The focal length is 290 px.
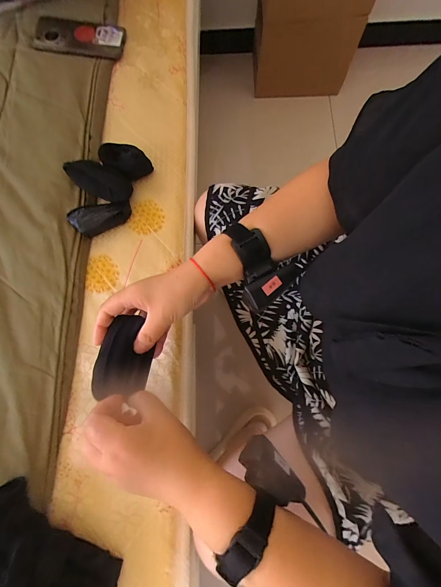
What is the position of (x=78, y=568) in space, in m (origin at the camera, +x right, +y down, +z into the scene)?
(-0.160, 0.309, 0.325)

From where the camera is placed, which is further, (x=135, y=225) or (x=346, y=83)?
(x=346, y=83)

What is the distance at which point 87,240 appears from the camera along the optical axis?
1.548 feet

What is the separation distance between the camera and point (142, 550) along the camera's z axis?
35.4 cm

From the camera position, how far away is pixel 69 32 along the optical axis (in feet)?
1.77

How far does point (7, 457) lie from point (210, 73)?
1113 mm

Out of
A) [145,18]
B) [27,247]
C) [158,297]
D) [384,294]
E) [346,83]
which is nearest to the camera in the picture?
[384,294]

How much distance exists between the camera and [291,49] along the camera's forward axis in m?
0.90

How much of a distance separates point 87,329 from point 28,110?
40.5 cm

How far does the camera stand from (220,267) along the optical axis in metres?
0.32

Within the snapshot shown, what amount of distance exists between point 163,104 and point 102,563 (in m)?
0.68

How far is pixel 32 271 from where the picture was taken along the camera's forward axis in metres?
0.45

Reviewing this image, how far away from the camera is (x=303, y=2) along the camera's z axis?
0.72 m

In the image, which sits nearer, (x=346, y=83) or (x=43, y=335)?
(x=43, y=335)

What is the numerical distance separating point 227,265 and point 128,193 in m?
0.26

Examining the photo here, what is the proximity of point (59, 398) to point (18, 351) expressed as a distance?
3.41 inches

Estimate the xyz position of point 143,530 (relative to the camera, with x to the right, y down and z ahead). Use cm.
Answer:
(-9.6, 29.5, 36.1)

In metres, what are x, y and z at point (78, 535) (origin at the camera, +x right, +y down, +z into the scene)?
(-0.174, 0.299, 0.357)

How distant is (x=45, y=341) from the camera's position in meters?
0.41

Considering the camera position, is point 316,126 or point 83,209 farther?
point 316,126

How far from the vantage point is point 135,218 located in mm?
473

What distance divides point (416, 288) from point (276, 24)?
972mm

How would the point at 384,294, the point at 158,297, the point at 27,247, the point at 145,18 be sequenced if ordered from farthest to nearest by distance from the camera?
1. the point at 145,18
2. the point at 27,247
3. the point at 158,297
4. the point at 384,294
